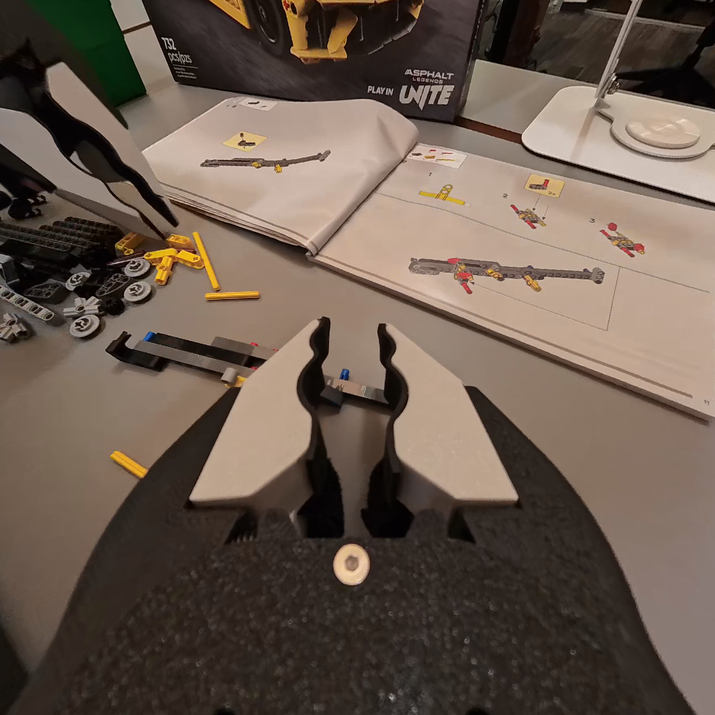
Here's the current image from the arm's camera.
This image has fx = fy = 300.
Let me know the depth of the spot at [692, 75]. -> I'd estimate 142.8 centimeters.
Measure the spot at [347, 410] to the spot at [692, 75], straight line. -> I get 245.0 centimeters.
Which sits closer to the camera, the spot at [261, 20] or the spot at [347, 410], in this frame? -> The spot at [347, 410], it seems.
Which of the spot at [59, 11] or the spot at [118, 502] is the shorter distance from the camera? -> The spot at [118, 502] is closer.
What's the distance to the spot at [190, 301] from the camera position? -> The camera is 22.2 centimeters from the spot at [190, 301].
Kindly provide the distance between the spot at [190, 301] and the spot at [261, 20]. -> Looks like 33.3 centimeters.
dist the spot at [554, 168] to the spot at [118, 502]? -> That's roughly 42.6 centimeters.
